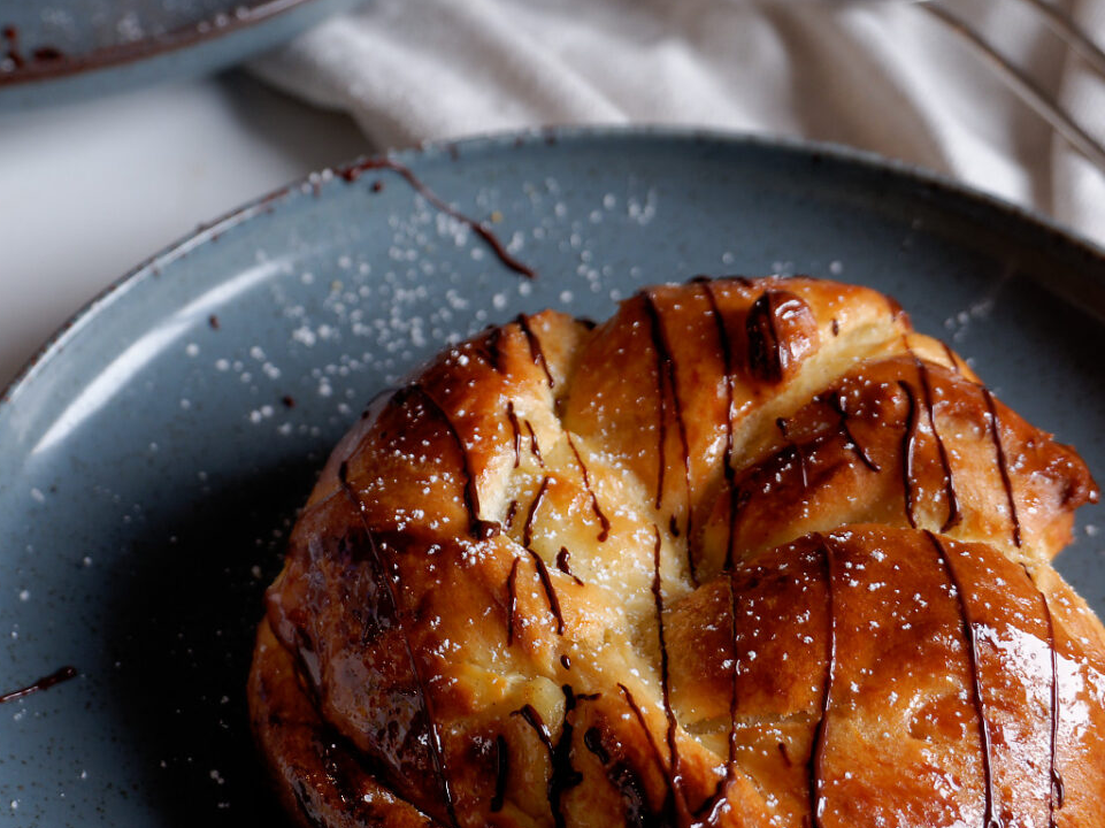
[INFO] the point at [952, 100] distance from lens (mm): 480
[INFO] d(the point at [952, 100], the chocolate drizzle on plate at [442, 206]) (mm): 93
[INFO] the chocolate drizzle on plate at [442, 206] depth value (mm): 437
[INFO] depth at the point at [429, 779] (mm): 357
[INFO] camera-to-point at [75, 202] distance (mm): 461
